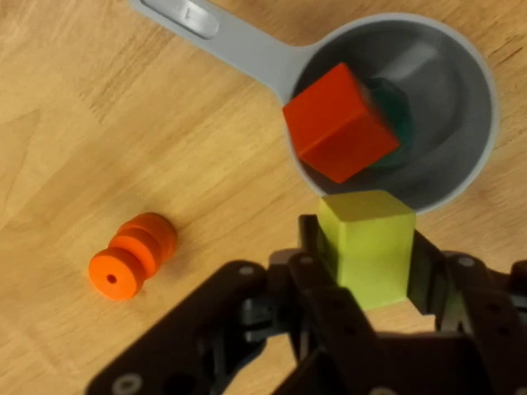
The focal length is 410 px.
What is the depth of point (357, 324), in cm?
9.1
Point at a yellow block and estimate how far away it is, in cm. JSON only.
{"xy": [375, 255], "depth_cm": 14.2}
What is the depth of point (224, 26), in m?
0.173
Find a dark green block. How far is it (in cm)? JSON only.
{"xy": [395, 112], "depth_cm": 19.9}
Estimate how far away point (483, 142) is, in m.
0.169
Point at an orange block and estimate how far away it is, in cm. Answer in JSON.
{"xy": [336, 124], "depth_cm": 15.5}
